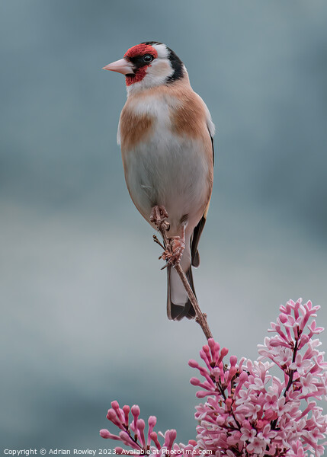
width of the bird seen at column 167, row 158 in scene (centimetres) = 4.2
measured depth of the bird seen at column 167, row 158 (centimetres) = 33.2
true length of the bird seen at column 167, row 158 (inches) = 5.1
